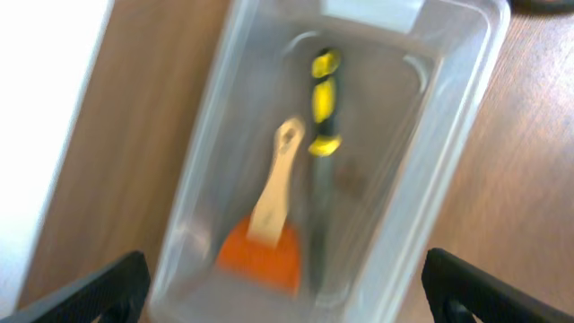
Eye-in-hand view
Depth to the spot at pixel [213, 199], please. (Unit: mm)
354 millimeters

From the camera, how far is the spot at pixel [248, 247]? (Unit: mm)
343 millimeters

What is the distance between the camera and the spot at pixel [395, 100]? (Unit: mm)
302 millimeters

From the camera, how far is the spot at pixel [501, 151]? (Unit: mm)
281 millimeters

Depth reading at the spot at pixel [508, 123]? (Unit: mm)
279 millimeters

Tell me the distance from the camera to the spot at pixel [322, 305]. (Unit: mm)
329 millimeters

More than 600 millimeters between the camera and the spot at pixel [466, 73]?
no

